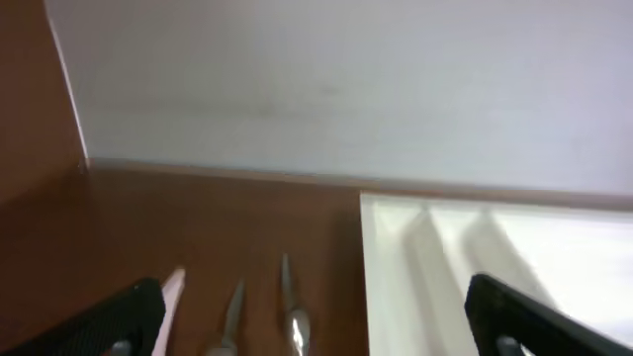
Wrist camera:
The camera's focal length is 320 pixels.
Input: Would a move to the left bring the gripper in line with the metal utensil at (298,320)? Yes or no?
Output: Yes.
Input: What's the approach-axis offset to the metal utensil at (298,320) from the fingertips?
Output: Approx. 15.7 cm.
